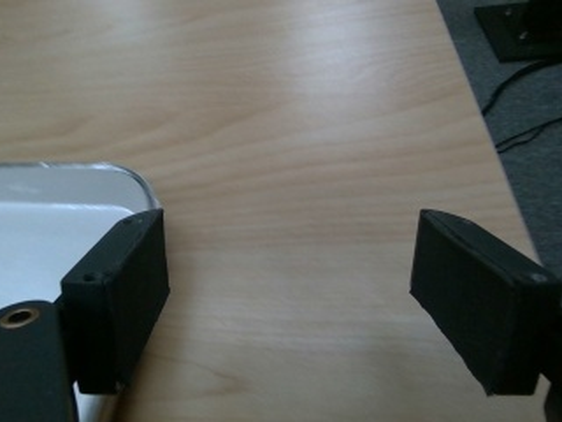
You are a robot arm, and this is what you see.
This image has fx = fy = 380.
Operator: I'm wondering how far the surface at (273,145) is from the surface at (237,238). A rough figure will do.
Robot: Roughly 5 centimetres in a straight line.
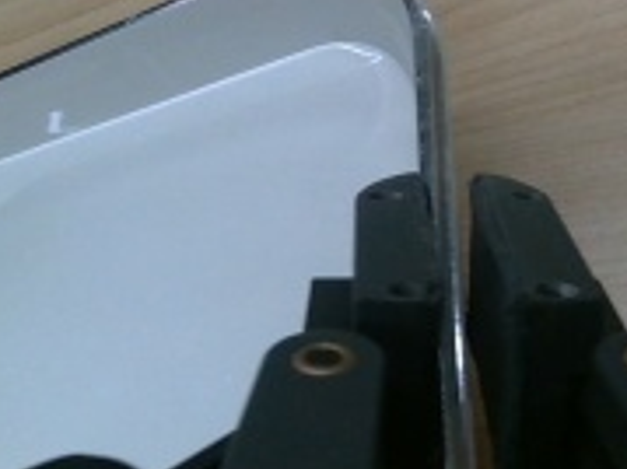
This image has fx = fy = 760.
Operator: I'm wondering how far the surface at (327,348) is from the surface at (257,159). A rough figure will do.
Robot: Roughly 10 centimetres in a straight line.
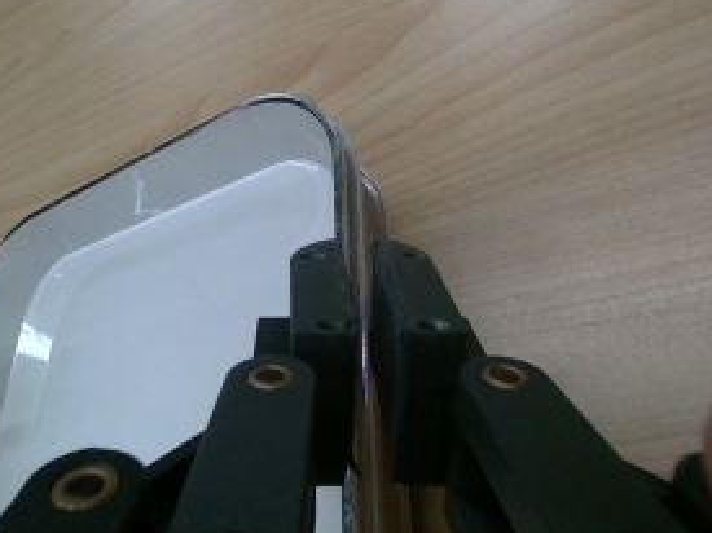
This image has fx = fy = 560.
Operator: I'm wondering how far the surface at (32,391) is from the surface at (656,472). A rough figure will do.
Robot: Roughly 18 centimetres in a straight line.
